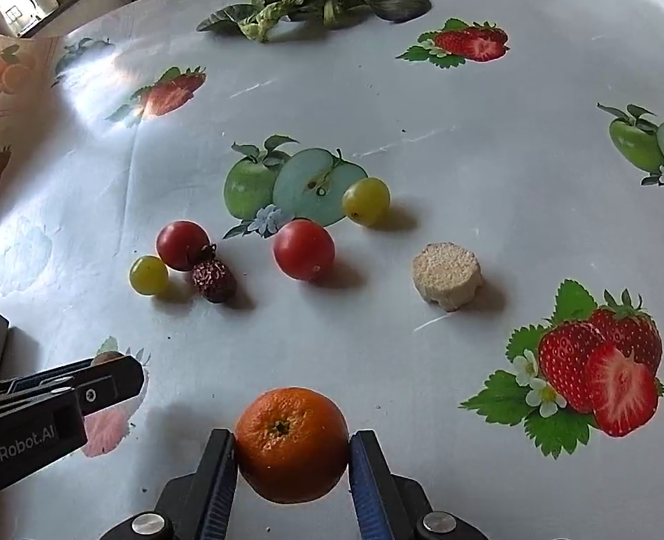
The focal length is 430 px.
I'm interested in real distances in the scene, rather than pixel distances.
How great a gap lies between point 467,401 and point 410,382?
1.00 inches

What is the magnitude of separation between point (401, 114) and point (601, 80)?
0.158 metres

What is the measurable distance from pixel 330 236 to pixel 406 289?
4.5cm

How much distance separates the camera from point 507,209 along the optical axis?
0.699 ft

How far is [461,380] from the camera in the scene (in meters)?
0.167

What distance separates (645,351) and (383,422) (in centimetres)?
12.0

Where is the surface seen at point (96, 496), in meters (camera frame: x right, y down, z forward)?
(-0.120, 0.113, 0.173)

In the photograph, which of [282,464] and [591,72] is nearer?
[282,464]

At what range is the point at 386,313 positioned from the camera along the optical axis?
19.8cm

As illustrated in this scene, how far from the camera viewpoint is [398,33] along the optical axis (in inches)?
12.66

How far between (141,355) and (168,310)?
0.100 feet

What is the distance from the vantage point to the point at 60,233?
29.9cm

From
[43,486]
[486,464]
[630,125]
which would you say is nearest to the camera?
[486,464]

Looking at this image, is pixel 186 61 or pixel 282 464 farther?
pixel 186 61

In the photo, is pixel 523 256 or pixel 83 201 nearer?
pixel 523 256

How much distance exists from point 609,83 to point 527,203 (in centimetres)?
14.9

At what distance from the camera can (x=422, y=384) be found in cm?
17.1

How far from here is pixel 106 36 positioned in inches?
16.27

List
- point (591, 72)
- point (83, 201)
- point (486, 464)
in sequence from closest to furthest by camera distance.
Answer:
1. point (486, 464)
2. point (591, 72)
3. point (83, 201)

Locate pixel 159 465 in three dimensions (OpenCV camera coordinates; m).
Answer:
(-0.082, 0.092, 0.178)

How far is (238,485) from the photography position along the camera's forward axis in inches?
6.41

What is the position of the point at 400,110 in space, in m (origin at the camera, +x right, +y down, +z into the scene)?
(0.047, -0.108, 0.274)

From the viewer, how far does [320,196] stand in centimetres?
25.0
